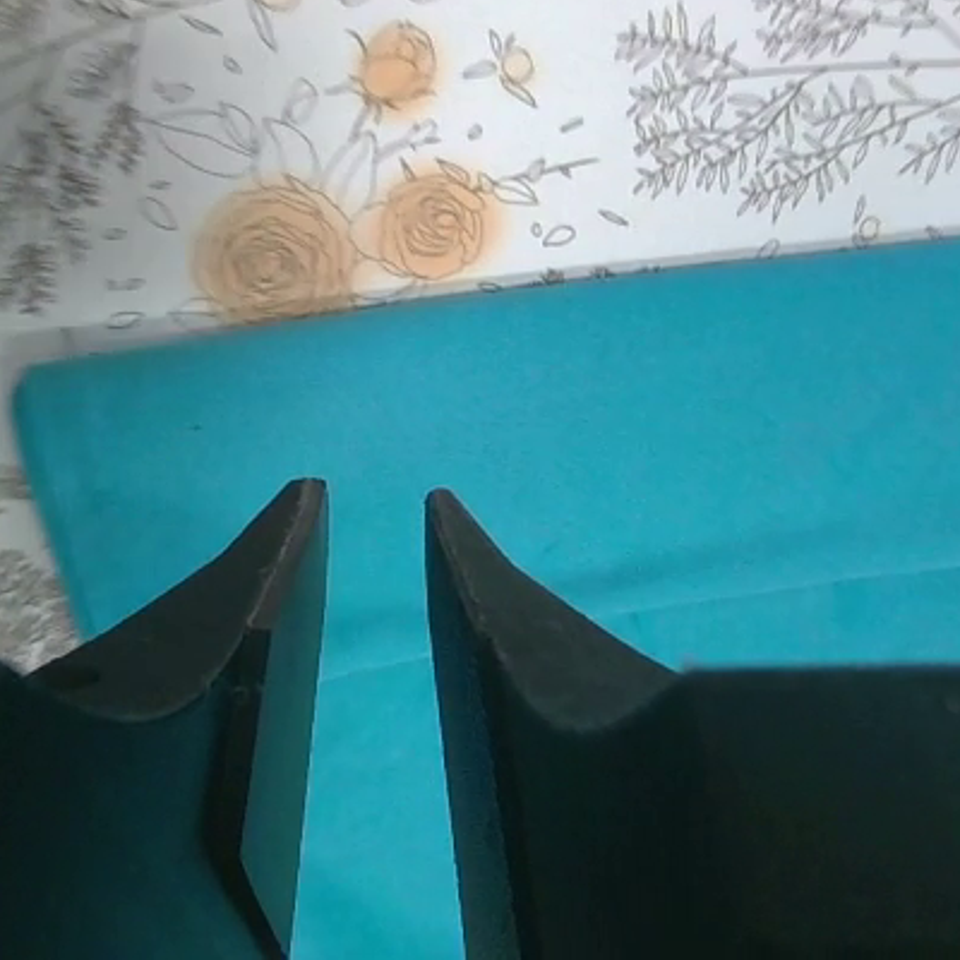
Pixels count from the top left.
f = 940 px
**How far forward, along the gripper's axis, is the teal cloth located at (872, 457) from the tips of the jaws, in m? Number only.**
0.077

